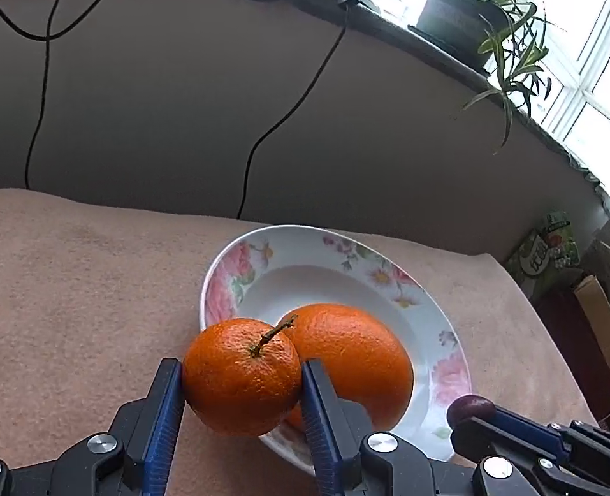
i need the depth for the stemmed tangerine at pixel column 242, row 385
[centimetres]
10.1 cm
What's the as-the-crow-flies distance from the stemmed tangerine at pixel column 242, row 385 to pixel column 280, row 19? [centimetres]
35.1 cm
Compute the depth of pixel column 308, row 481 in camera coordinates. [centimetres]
17.0 cm
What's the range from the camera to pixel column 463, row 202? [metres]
0.633 m
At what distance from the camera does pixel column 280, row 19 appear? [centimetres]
33.7 cm
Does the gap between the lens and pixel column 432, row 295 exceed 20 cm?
yep
